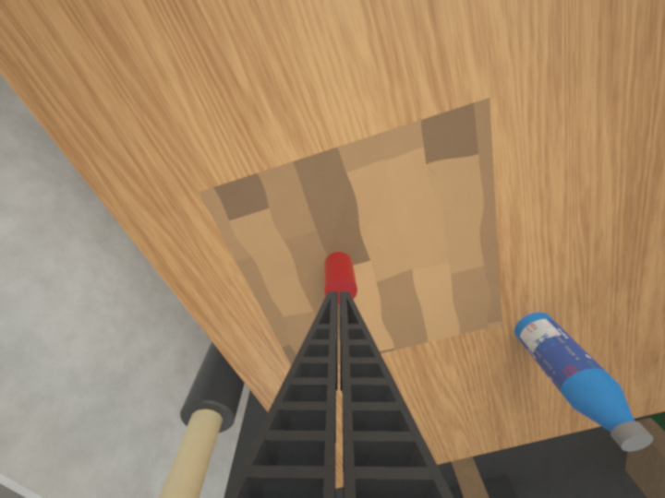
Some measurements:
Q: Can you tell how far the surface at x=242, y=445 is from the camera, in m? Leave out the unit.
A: 1.997
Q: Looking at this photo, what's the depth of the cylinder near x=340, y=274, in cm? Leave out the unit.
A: 33.7
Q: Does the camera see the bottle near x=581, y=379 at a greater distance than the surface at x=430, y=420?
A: no
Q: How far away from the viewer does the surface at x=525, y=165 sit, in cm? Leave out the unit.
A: 34.1
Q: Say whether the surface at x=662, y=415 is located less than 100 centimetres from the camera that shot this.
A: no
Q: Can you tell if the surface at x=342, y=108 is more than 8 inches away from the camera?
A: yes
